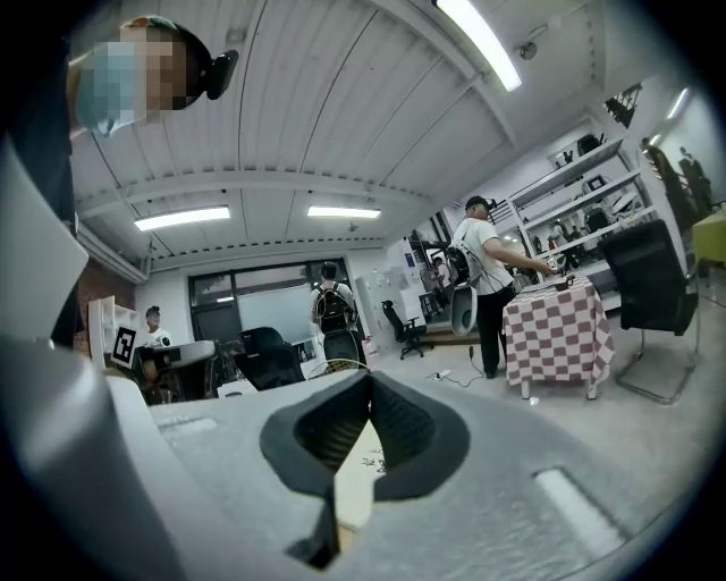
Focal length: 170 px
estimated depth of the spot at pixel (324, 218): 3.221m
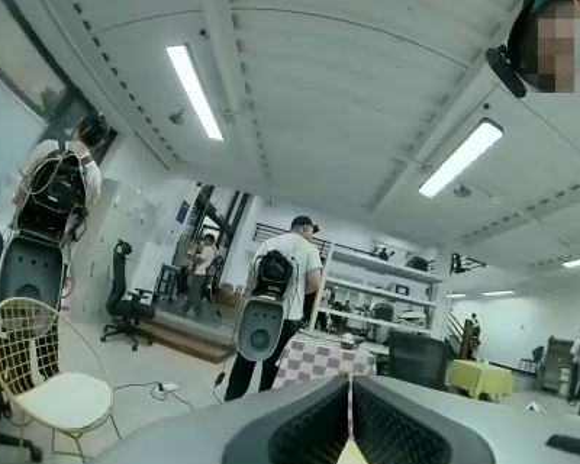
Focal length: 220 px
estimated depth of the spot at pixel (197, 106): 2.207m
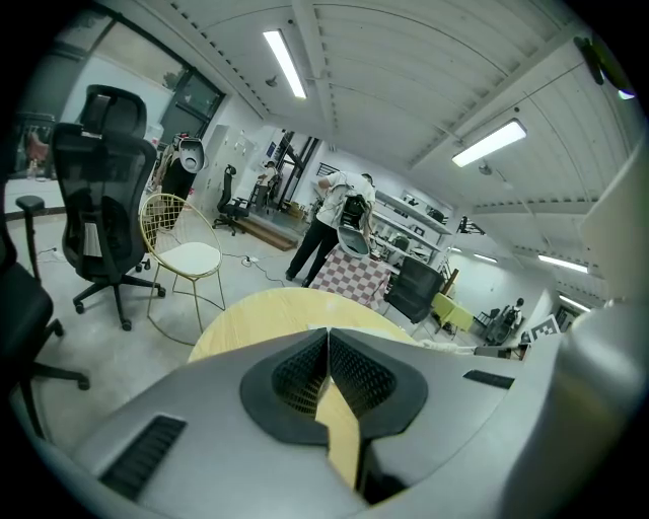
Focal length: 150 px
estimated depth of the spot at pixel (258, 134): 3.337m
